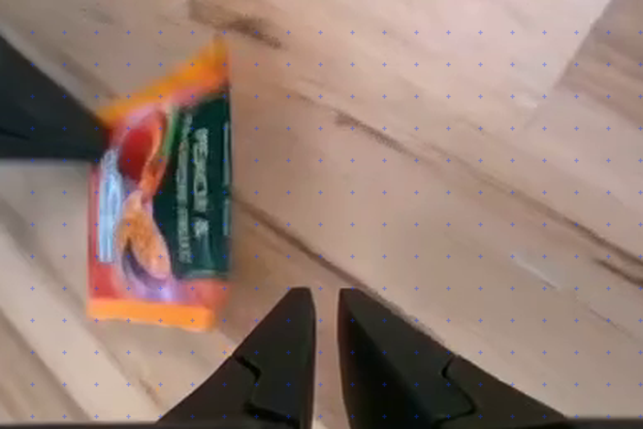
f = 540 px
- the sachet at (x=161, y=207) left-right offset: Left: 0.04 meters.
